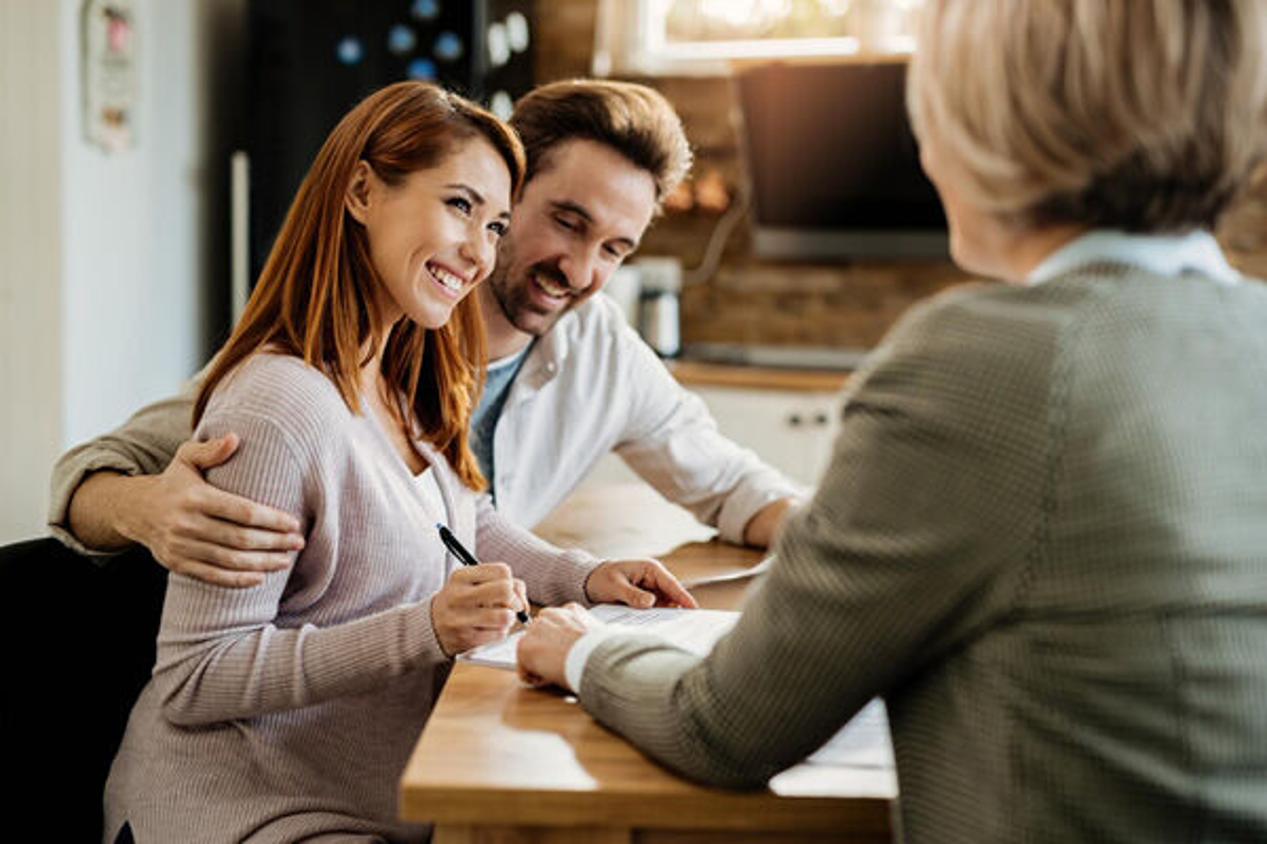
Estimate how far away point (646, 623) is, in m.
1.26
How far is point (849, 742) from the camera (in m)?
0.96
